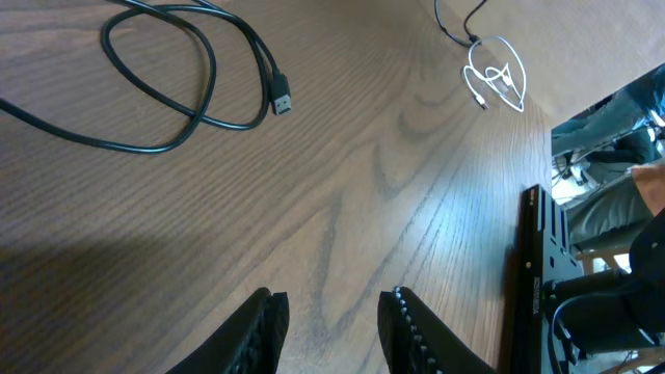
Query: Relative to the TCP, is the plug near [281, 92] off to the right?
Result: no
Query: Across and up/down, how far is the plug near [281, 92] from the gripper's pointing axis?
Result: left by 43 mm / up by 21 mm
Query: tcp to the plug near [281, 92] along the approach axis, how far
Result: ~204 mm
